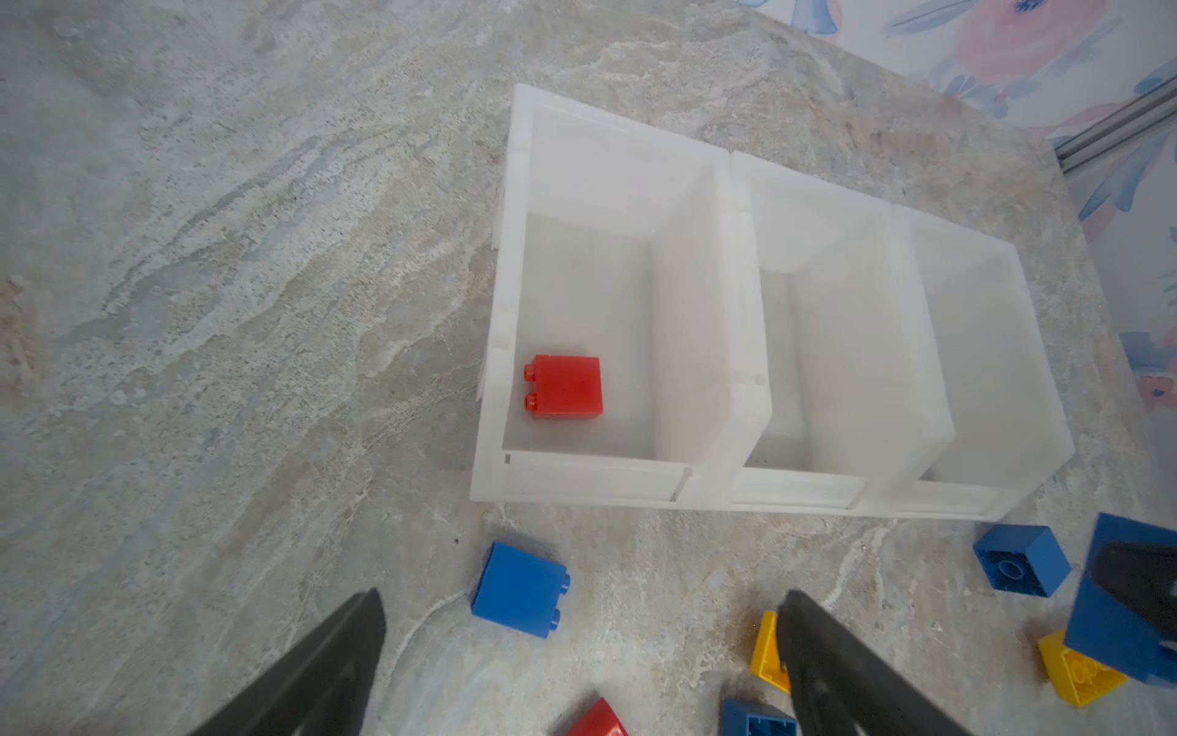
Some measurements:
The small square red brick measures 3.9 cm across.
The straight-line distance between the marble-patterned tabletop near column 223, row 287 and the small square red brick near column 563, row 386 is 17.7 cm.
